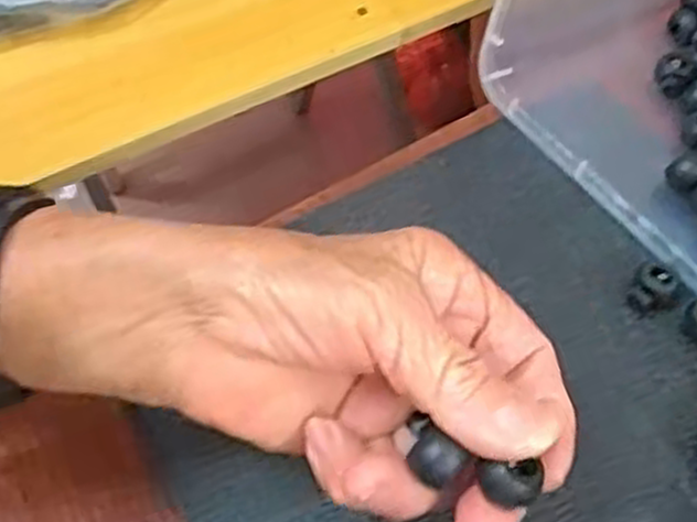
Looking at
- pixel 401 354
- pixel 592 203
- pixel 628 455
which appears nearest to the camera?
pixel 401 354

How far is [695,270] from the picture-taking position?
1.098 feet

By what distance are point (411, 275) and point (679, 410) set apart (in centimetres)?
12.9

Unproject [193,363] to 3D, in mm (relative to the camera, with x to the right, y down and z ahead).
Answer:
(-43, 28, 246)

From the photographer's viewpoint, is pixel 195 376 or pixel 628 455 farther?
pixel 628 455

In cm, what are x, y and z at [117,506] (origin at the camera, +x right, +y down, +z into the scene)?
(-8.0, 8.4, 31.2)

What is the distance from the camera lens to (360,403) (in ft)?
0.87

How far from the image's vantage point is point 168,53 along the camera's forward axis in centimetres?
43.3

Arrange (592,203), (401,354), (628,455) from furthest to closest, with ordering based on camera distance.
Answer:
(592,203), (628,455), (401,354)

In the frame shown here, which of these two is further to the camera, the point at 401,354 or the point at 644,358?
the point at 644,358

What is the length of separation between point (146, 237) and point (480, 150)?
179 mm

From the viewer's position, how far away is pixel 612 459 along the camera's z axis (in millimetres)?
306

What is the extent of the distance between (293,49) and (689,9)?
19.6 centimetres

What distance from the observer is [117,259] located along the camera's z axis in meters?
0.25

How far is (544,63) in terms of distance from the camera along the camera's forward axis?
1.306ft

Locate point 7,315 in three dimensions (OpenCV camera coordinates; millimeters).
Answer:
(-98, 15, 257)

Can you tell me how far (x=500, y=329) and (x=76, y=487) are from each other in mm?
163

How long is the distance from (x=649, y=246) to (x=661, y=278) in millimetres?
21

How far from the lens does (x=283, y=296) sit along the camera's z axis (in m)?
0.24

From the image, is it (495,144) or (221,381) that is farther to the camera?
(495,144)

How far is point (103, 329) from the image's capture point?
25.1 cm

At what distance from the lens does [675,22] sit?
41.3 centimetres

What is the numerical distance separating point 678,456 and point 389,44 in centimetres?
24.7
